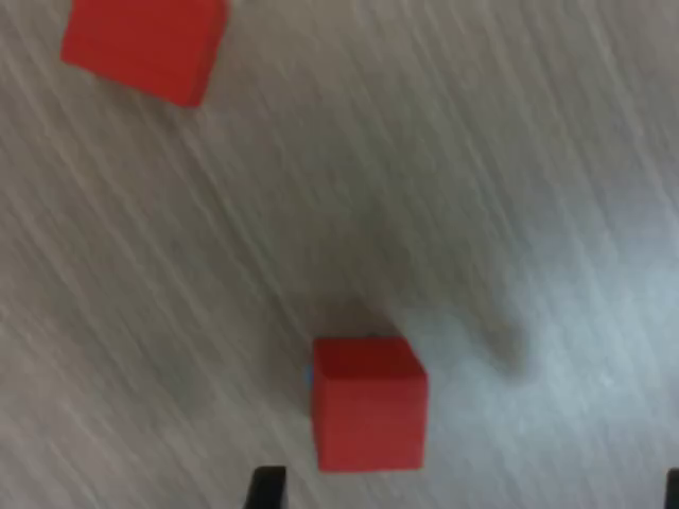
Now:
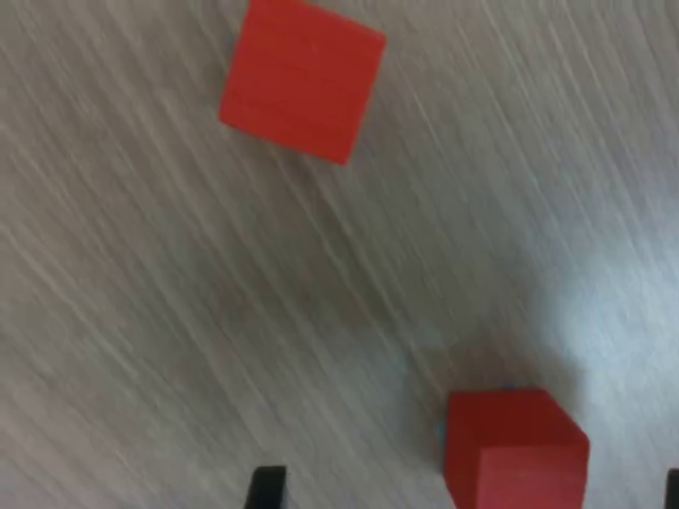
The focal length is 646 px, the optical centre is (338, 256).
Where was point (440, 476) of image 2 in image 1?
[308, 419]
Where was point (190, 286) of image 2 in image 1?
[60, 230]
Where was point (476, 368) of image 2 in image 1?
[340, 317]
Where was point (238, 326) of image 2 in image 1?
[108, 270]
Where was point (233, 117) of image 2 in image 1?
[76, 58]
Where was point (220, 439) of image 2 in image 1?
[92, 379]
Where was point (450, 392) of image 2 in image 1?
[315, 340]
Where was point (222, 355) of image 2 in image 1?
[93, 298]
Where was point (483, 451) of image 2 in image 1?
[328, 382]
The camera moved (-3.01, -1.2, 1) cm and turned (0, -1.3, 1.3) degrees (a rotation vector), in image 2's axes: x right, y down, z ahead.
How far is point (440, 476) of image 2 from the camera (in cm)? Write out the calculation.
Same point in image 1: (308, 419)
Lens distortion: small
Without the rotation = (308, 419) rotated by (0, 1.3, -1.3) degrees = (326, 419)
Shift in x = 326 - 440 = -114 px
Pixels from centre = 326 - 338 = -12 px
Depth = (focal length * move right - pixels from centre * move ahead) / shift = (646 * (-3.01) - (-12) * 1) / (-114) = (-1944.46 - (-12)) / (-114) = -1932.46 / (-114) = 17.0 cm
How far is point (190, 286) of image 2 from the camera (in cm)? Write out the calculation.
Same point in image 1: (60, 230)
Lens distortion: small
Without the rotation = (60, 230) rotated by (0, 1.3, -1.3) degrees = (77, 236)
Shift in x = 77 - 190 = -113 px
Pixels from centre = 77 - 338 = -261 px
Depth = (focal length * move right - pixels from centre * move ahead) / shift = (646 * (-3.01) - (-261) * 1) / (-113) = (-1944.46 - (-261)) / (-113) = -1683.46 / (-113) = 14.9 cm
